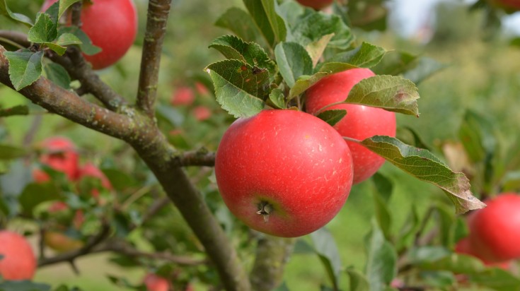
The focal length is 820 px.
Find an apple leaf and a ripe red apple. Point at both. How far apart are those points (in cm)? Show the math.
Apple leaf: at (426, 169), depth ≈ 44.2 cm
Ripe red apple: at (283, 171), depth ≈ 43.5 cm
Offset in the image plane ≈ 7.7 cm
Depth offset = 44.2 − 43.5 = 0.7 cm
Straight-line distance = √(offset in the image plane² + depth offset²) = √(7.7² + 0.7²) = 7.7 cm
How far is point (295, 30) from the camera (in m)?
0.53
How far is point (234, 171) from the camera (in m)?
0.44
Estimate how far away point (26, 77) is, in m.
0.42
